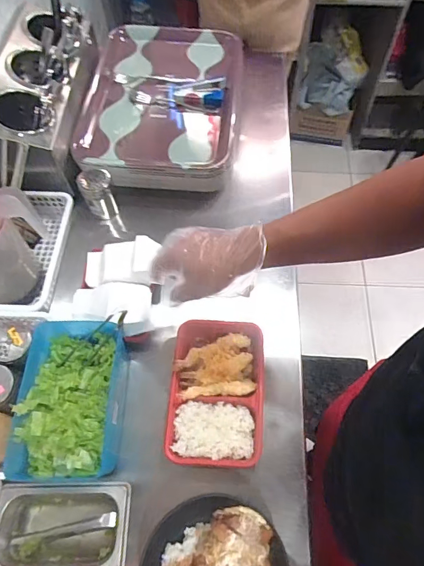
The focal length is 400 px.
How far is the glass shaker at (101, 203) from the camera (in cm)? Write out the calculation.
Opposite edges: (95, 168), (116, 238)
Physical size ≈ 15.1 cm
Apparent size = √((116 − 95)² + (238 − 168)²) = 73 px
Depth = focal length × physical size ÷ apparent size = 400 × 15.1 ÷ 73 = 82.7 cm
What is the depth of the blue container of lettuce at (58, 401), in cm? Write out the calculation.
Opposite edges: (79, 320), (58, 483)
Physical size ≈ 23.5 cm
Apparent size = √((79 − 58)² + (483 − 320)²) = 164 px
Depth = focal length × physical size ÷ apparent size = 400 × 23.5 ÷ 164 = 57.3 cm
